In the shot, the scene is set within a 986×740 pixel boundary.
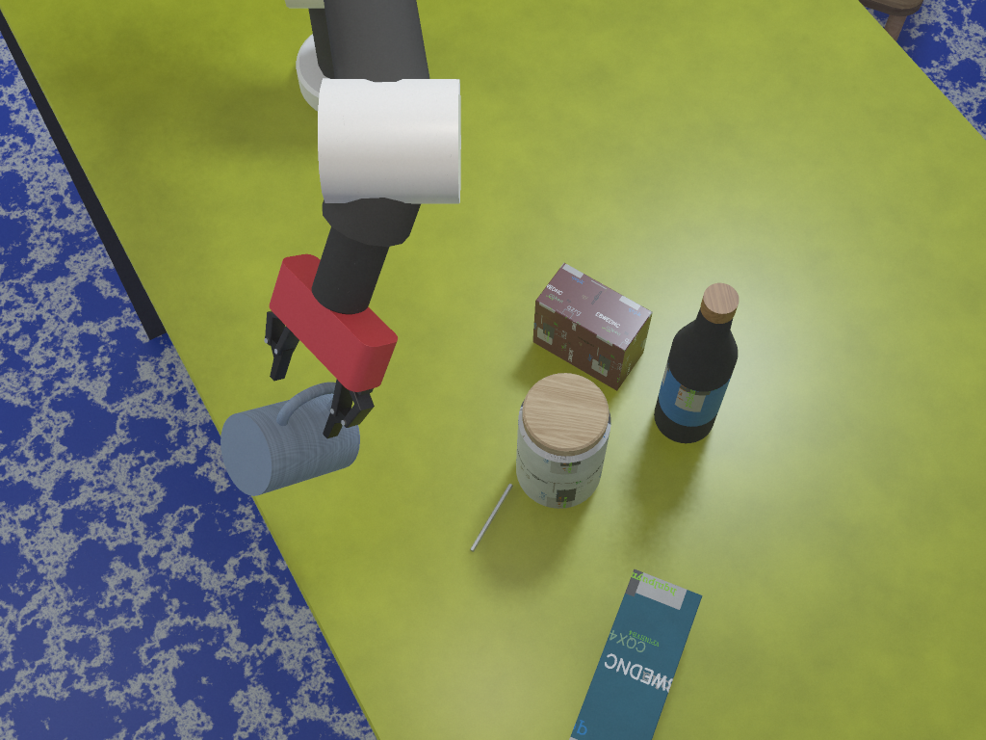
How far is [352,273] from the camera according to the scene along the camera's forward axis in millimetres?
1001

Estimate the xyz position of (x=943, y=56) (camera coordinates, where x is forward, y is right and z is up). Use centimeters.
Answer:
(271.2, 93.7, 65.2)

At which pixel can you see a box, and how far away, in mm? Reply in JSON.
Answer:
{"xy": [590, 326], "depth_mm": 1243}

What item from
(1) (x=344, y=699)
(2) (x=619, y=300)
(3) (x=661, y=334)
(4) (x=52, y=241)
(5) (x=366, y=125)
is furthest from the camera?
(4) (x=52, y=241)

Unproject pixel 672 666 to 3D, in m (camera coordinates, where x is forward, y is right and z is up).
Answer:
(1.114, 0.153, -0.253)

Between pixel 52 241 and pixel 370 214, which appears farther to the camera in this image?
pixel 52 241

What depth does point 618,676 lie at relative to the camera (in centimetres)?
110.9

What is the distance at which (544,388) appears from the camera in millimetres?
1156

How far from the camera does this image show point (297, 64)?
1.456m

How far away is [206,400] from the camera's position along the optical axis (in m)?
1.301

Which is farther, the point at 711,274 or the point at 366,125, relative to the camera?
the point at 711,274

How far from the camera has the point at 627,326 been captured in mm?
1244

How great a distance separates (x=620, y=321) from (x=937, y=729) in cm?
46.4

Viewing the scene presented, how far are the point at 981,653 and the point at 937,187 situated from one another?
516mm

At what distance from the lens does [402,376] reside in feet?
4.312

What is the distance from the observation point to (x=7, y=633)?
2.147 m

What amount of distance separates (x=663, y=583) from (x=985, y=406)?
0.404 meters

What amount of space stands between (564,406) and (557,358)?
0.181 metres
